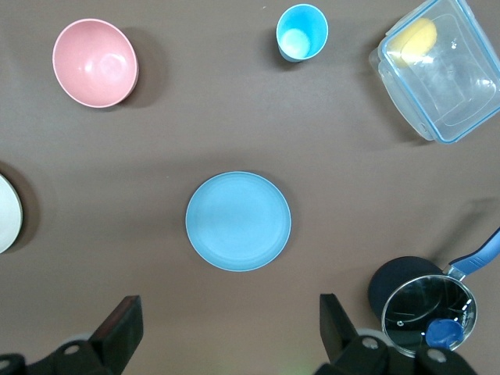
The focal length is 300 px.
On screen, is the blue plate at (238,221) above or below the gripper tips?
above
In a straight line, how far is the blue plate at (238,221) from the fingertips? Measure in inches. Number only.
17.0
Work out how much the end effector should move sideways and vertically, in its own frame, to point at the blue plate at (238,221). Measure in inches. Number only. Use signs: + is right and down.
[-0.4, 2.1]
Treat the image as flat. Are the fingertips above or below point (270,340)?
above
